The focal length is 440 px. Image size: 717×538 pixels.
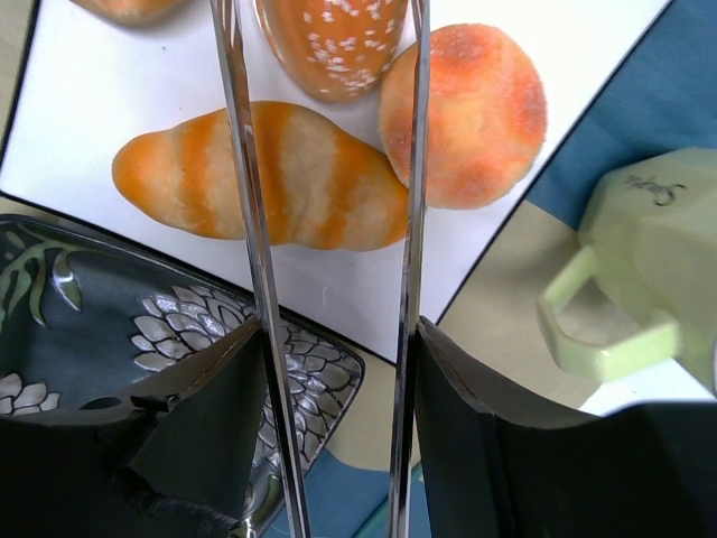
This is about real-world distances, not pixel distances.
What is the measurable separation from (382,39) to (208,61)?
78mm

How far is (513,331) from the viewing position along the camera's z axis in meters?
0.243

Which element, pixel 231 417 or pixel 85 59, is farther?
pixel 85 59

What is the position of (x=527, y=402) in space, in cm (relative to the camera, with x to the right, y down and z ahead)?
(3.0, 2.2, 7.7)

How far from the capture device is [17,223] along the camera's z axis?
0.189 m

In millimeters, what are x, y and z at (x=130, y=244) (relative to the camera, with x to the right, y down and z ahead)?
(-110, -15, 210)

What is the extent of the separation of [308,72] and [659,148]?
0.539 feet

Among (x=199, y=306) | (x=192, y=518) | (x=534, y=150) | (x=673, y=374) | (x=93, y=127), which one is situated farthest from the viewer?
(x=673, y=374)

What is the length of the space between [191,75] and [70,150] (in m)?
0.064

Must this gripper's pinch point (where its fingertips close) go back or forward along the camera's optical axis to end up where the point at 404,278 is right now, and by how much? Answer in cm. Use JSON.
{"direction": "forward", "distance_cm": 6.8}

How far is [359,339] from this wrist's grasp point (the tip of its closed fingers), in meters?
0.081

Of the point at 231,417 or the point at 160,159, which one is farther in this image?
the point at 160,159

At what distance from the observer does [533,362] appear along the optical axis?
255 millimetres

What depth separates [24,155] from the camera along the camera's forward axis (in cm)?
18.7

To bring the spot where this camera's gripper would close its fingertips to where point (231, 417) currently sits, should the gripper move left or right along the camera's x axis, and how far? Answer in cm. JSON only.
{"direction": "left", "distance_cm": 2.3}

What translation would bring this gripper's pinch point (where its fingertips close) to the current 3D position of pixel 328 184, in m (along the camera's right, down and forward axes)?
(-0.005, -0.052, 0.023)

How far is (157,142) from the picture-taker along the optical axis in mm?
172

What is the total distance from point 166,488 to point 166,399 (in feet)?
0.050

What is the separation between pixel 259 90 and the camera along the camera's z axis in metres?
0.185

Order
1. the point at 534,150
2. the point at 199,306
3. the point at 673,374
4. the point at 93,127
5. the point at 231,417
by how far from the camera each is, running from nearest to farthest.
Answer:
the point at 231,417 < the point at 534,150 < the point at 93,127 < the point at 199,306 < the point at 673,374

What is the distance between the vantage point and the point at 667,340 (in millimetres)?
140

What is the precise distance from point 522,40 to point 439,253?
95 mm

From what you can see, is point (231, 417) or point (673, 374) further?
point (673, 374)

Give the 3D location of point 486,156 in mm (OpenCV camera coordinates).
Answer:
(47, -44, 160)

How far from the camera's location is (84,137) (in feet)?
0.618

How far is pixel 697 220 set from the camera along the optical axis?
0.143 metres

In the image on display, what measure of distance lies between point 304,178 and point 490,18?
0.316ft
